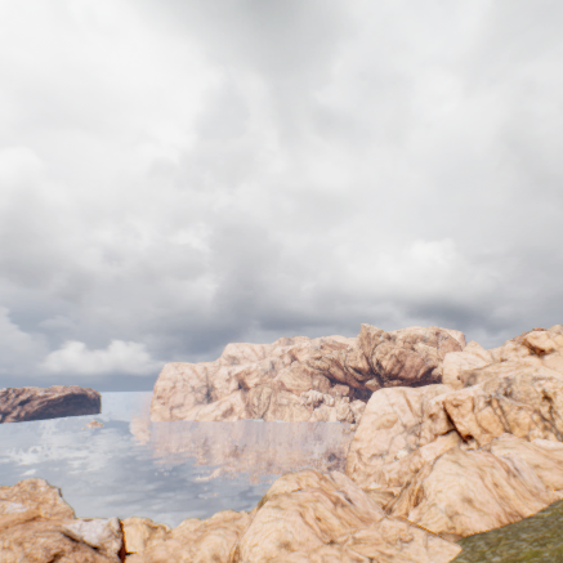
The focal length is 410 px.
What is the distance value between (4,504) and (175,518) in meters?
33.6

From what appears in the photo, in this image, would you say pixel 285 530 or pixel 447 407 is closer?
pixel 285 530

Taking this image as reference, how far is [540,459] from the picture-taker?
1772 inches

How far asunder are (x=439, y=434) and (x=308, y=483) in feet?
111

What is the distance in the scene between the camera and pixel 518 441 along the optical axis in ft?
160

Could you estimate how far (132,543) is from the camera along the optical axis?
179ft

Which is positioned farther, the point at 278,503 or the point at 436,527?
the point at 278,503

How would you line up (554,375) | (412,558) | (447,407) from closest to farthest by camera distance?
1. (412,558)
2. (554,375)
3. (447,407)

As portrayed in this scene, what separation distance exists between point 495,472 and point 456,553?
12526mm

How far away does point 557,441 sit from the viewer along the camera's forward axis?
6376 cm

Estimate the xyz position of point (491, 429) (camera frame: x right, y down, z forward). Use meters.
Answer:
(37.10, 26.17, 69.53)

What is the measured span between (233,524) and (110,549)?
51.0ft

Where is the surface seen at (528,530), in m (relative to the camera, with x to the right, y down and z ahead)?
(16.41, 16.45, 26.11)

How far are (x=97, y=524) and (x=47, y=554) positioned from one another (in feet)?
15.4

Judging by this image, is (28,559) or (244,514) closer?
(28,559)

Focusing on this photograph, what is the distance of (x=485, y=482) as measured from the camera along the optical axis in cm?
3350

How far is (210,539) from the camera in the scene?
4158cm

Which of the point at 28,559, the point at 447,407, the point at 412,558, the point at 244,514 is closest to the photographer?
the point at 412,558

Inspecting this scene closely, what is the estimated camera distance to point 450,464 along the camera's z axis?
1403 inches

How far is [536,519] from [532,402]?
4467 centimetres

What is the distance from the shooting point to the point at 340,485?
199 feet

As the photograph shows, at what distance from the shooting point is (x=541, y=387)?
67904 millimetres

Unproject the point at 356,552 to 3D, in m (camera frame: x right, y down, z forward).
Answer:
(4.66, 16.28, 24.84)
